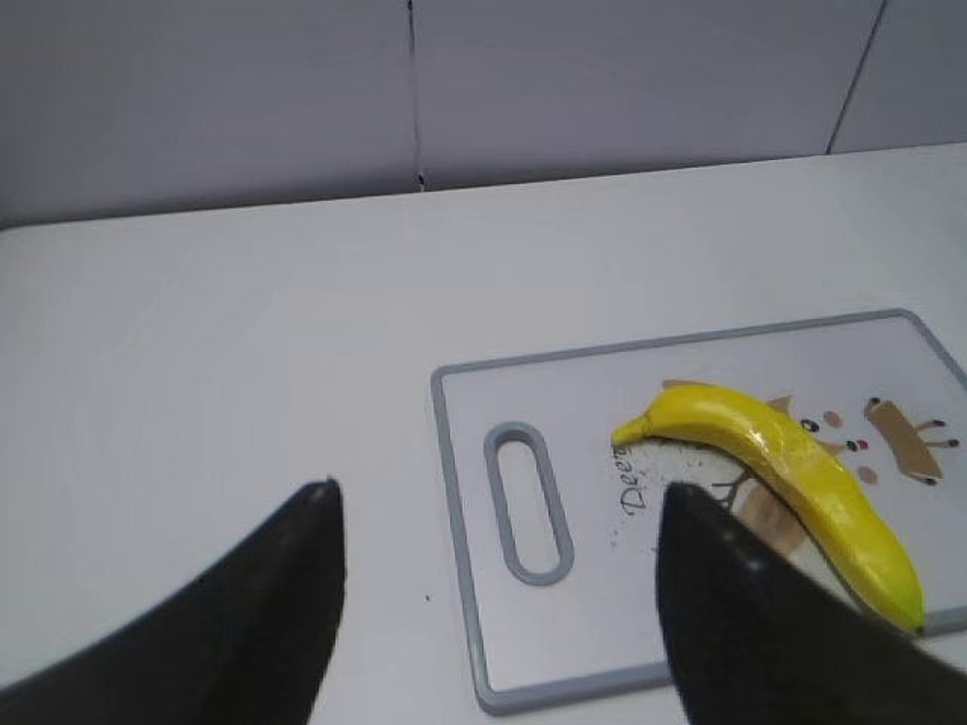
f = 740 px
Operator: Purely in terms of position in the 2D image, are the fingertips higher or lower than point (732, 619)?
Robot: higher
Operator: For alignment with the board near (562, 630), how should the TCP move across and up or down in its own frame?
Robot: right 3.7 cm, down 21.1 cm
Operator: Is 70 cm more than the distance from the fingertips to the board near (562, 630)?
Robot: yes
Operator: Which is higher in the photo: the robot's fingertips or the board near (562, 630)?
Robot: the robot's fingertips
